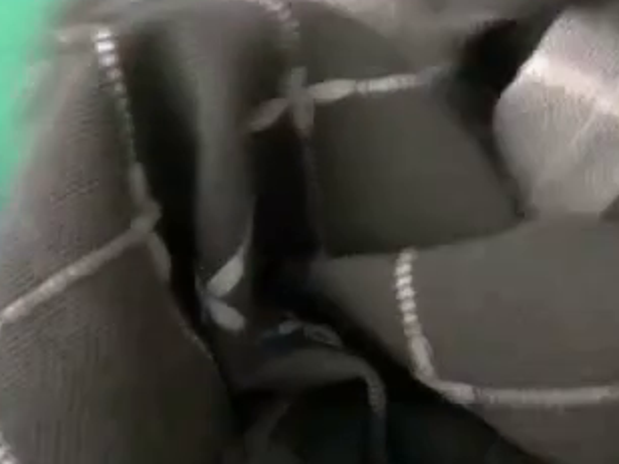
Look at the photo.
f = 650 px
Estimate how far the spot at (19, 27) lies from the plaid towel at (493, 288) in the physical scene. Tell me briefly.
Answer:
Just about 17.5 cm.
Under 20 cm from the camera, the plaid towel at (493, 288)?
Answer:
yes
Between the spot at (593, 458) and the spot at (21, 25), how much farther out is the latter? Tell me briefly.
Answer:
Approximately 11.9 cm.
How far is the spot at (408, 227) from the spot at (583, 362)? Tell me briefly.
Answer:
Straight line: 3.2 cm.
